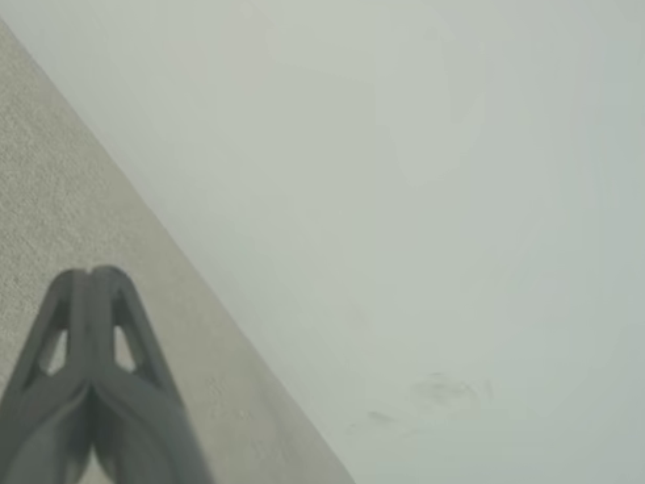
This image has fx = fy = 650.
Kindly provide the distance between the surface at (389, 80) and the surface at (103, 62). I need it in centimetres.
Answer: 28.2 centimetres
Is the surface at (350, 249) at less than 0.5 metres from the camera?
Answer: no
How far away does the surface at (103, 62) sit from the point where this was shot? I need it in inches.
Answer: 23.8 inches
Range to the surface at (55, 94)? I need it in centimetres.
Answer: 40.9 centimetres
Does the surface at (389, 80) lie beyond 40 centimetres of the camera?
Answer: yes
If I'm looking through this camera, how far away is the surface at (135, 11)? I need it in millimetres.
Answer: 582 millimetres
